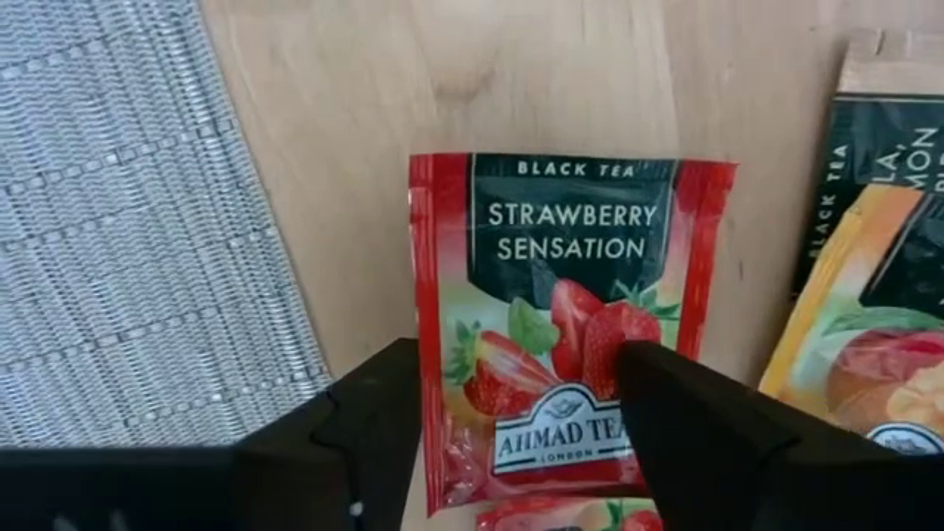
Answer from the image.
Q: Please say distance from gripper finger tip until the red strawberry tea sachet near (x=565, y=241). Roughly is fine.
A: 3 cm
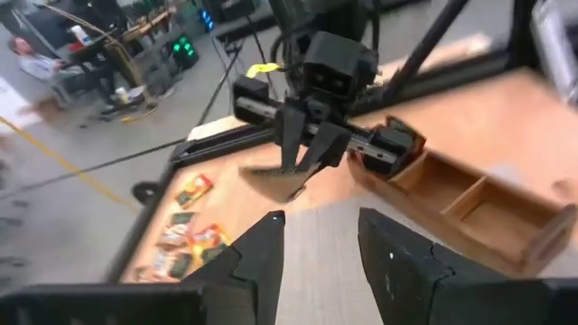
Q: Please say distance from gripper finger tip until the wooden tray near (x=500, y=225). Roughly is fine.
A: 31 cm
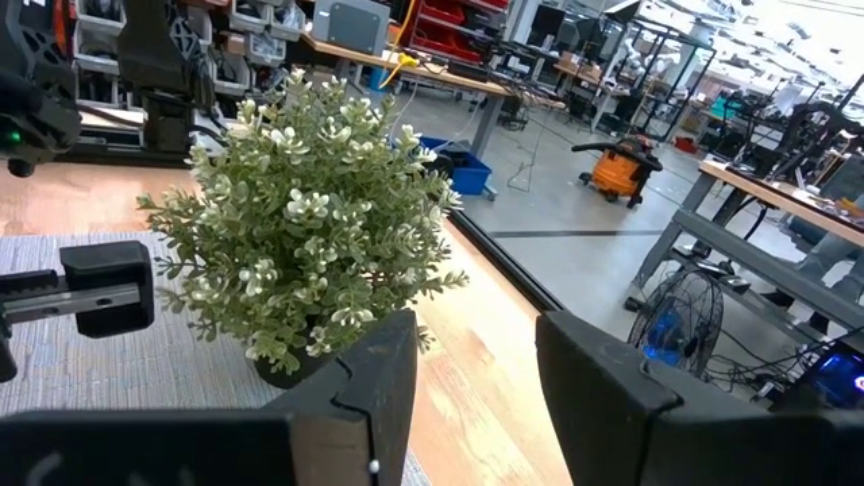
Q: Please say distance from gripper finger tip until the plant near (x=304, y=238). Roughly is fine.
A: 15 cm
